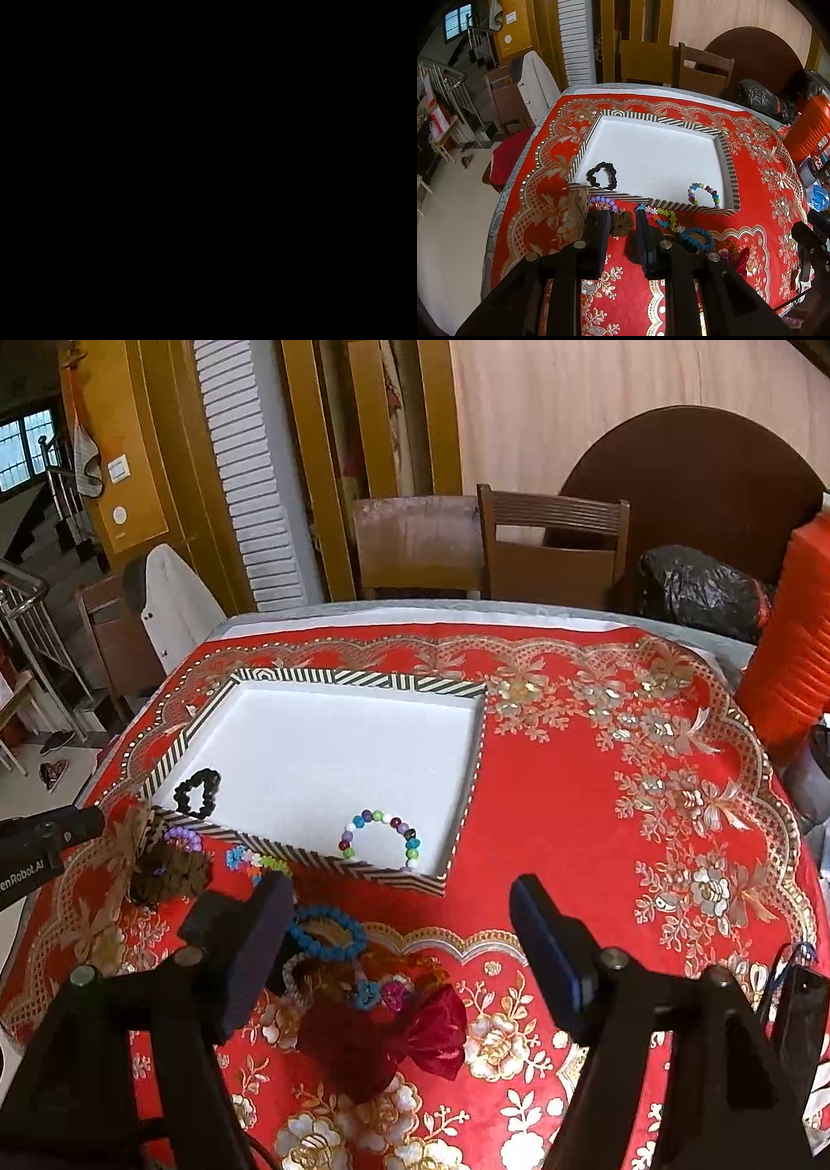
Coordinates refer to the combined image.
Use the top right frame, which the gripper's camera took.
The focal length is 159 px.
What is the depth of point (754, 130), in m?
0.44
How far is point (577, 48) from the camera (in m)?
0.78
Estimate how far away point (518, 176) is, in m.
0.31
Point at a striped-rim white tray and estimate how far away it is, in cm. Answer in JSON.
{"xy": [730, 165], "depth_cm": 30.1}
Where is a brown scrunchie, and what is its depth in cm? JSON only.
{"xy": [622, 223], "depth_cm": 24.4}
